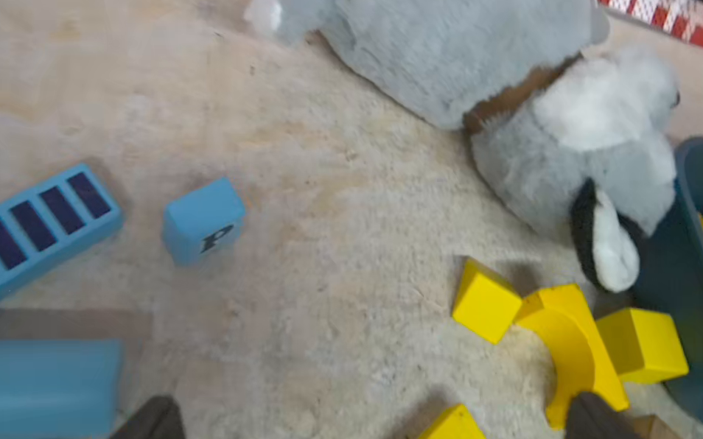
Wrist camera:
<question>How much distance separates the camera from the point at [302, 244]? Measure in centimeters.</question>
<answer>I'd estimate 25.4 cm.</answer>
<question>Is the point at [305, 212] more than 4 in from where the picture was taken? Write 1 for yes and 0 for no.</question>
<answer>1</answer>
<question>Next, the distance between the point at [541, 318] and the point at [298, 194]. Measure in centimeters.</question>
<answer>roughly 14.1 cm</answer>
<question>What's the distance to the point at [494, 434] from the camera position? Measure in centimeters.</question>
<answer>The camera is 25.0 cm from the point at [494, 434].</answer>
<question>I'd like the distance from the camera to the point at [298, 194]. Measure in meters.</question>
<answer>0.265 m or so.</answer>
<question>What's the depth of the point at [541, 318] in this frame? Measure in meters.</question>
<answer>Somewhere near 0.267 m.</answer>
